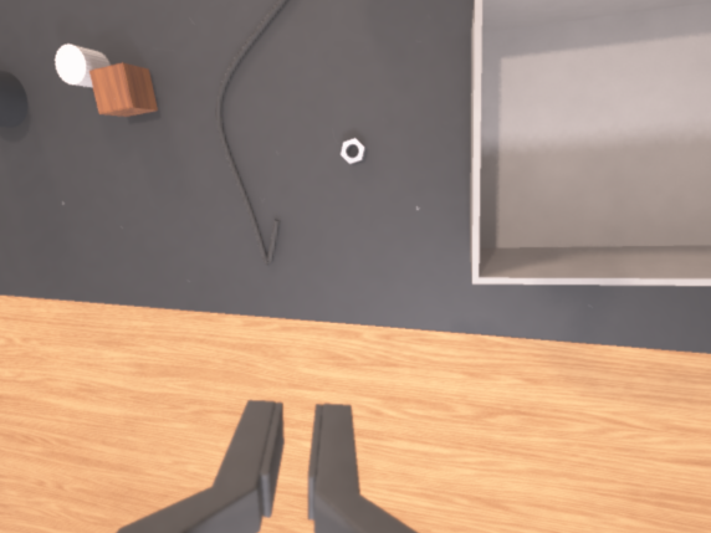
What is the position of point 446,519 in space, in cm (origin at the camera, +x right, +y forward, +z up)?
(24.6, 120.5, -68.5)

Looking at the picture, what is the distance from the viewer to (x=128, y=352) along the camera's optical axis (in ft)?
4.307

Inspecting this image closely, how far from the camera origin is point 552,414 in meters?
1.066

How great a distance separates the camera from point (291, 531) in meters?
1.340

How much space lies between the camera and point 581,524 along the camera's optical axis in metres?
1.120

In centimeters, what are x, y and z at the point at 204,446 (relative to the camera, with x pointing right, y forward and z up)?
(-45.9, 133.6, -54.9)

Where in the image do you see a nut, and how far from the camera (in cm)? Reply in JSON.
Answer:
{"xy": [347, 147], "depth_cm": 34.0}

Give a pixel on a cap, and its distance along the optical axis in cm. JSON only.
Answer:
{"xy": [78, 63], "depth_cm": 34.9}

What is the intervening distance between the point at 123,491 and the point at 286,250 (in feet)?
4.974

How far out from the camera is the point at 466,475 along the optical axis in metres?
1.158

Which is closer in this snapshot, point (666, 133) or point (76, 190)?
point (666, 133)

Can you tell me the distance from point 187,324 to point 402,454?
686 mm

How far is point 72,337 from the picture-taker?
1.349 metres

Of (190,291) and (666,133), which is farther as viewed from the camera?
(190,291)

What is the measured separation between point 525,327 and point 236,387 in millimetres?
1060

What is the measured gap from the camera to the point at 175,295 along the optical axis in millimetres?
415

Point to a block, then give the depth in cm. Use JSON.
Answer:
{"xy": [123, 90], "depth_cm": 34.1}

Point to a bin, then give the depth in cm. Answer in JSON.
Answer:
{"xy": [604, 132], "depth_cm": 30.4}

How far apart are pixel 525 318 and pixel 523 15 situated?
0.205m

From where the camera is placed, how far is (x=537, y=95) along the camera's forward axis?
12.09 inches
